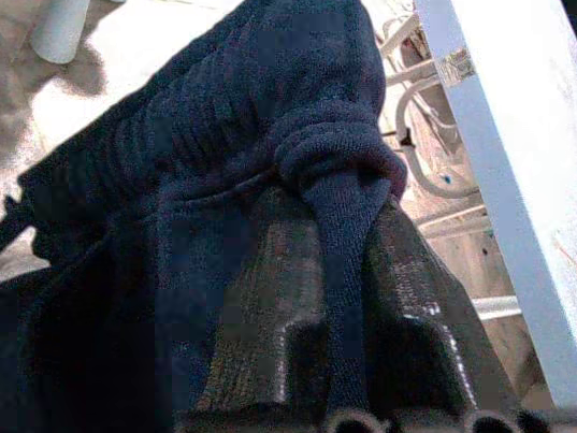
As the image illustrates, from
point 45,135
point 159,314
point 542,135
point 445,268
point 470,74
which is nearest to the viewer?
point 445,268

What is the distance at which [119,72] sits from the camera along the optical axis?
0.969 metres

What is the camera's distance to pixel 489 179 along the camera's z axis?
0.444 meters

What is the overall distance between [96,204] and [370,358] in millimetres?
110

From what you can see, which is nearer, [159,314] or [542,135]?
[159,314]

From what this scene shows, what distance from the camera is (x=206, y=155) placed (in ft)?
0.360

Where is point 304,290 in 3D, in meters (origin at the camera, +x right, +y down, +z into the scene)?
(0.002, 0.010, 0.062)

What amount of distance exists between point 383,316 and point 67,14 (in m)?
0.889

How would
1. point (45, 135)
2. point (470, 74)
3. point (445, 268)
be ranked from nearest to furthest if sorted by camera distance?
point (445, 268) < point (470, 74) < point (45, 135)

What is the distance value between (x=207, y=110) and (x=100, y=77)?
95.6 cm

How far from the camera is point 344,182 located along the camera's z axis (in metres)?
0.076

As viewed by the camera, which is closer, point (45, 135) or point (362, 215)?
point (362, 215)

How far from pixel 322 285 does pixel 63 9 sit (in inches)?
34.63

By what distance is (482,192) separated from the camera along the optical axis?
45.0cm

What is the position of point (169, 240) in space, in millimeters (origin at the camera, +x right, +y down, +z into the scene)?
(-31, 6, 114)

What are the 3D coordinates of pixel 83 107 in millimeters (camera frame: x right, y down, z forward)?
(-426, -225, 896)

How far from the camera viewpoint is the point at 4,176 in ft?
2.547

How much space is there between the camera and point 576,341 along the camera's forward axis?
16.74 inches

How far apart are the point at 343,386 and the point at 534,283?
0.435 metres

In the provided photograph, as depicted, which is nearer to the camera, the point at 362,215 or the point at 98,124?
the point at 362,215

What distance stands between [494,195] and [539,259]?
0.076 meters

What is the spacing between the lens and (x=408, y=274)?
6.4 centimetres

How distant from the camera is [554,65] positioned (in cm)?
75.9
